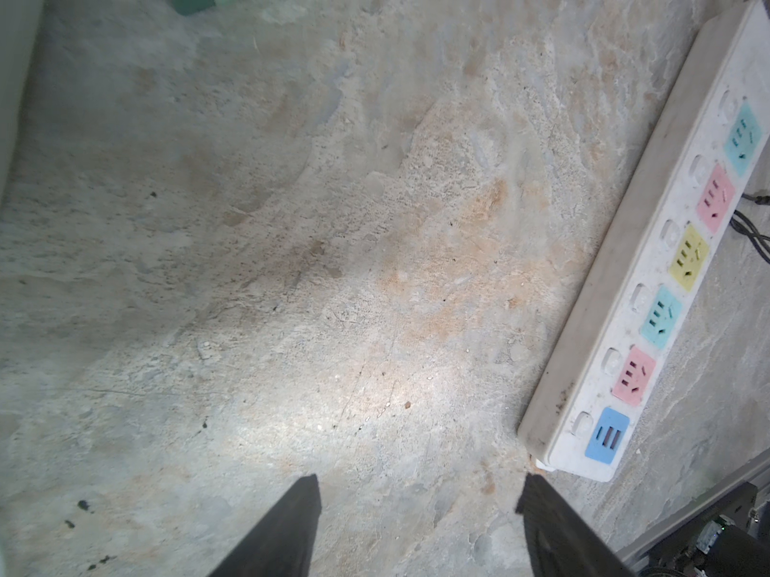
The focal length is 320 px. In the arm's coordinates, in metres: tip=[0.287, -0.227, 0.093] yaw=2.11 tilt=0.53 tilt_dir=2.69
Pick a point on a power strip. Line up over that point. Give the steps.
Power strip: pixel (727, 97)
Where the gripper would land: (355, 378)
Error right in the image: about 0.246 m
Error up in the image: about 0.151 m
Image right, in the arm's axes = (cos(yaw), sin(yaw)) = (cos(2.11), sin(2.11)) = (-0.513, 0.858)
Image up, in the arm's axes = (-sin(yaw), cos(yaw)) = (-0.858, -0.513)
Move = error right * image right + error up * image up = 0.246 * (-0.513, 0.858) + 0.151 * (-0.858, -0.513) = (-0.256, 0.134) m
Target = tip + move = (0.287, -0.227) + (-0.256, 0.134) = (0.031, -0.093) m
Length of the move = sqrt((-0.256)^2 + 0.134^2) = 0.289 m
Lined up before moving (within 0.02 m)? 0.289 >= 0.02, so no
